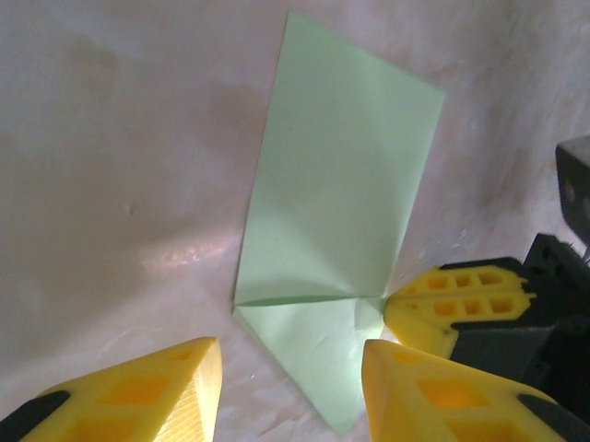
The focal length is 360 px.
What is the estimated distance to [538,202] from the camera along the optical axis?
1.041ft

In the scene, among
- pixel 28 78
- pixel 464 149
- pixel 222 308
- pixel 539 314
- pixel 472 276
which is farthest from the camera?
pixel 464 149

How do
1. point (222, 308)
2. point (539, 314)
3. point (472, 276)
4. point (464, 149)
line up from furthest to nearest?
point (464, 149)
point (472, 276)
point (539, 314)
point (222, 308)

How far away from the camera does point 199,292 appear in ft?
0.390

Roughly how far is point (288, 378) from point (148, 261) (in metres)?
0.094

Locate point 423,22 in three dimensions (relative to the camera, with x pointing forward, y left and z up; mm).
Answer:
(147, -55, 83)

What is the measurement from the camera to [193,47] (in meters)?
0.094

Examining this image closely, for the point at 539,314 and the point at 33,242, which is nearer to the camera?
the point at 33,242

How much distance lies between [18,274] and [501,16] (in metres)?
0.231

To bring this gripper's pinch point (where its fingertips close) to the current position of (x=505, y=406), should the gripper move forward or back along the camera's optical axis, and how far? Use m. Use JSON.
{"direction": "back", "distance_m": 0.034}

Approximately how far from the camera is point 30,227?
0.083 m

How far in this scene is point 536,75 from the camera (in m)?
0.233

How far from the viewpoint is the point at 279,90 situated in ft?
0.374

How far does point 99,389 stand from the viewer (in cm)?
6.6

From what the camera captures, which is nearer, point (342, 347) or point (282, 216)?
point (282, 216)

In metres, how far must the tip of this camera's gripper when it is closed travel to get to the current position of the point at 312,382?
0.097

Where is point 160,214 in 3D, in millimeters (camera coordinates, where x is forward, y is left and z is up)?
(102, 36, 3)

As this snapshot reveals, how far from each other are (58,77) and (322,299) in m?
0.125

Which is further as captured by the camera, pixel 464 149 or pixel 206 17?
pixel 464 149

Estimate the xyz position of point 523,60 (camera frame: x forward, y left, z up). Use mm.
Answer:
(214, -140, 98)

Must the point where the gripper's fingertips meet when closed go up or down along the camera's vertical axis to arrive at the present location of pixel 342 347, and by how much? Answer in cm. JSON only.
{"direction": "down", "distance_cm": 2.9}

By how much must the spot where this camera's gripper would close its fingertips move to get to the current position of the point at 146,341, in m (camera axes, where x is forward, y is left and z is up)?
(0.018, 0.045, -0.002)

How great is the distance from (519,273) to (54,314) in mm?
190

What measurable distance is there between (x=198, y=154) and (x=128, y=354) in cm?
6.4

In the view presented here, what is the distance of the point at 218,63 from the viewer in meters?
0.099

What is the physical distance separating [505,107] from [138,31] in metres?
0.215

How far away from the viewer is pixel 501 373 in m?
0.155
